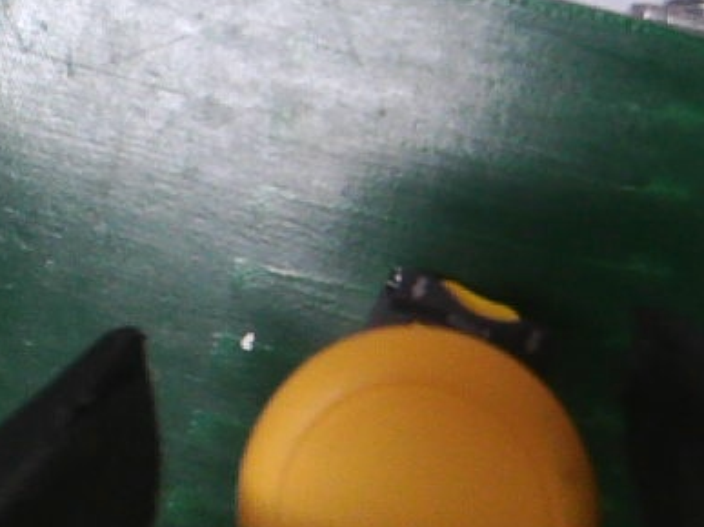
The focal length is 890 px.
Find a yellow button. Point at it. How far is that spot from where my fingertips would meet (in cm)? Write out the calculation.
Where the fingertips would meet: at (398, 387), depth ≈ 11.7 cm
Yellow button: at (417, 469), depth ≈ 9.6 cm
Ahead = object depth - fingertip depth = 9.6 - 11.7 = -2.1 cm
Right of the fingertips ≈ 0.2 cm
Down from the fingertips ≈ 0.3 cm
Distance = sqrt(ahead^2 + right^2 + down^2) = sqrt((-2.1)^2 + 0.2^2 + 0.3^2) = 2.1 cm
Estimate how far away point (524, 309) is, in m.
0.167
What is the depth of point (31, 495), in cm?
7.7
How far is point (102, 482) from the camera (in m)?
0.078
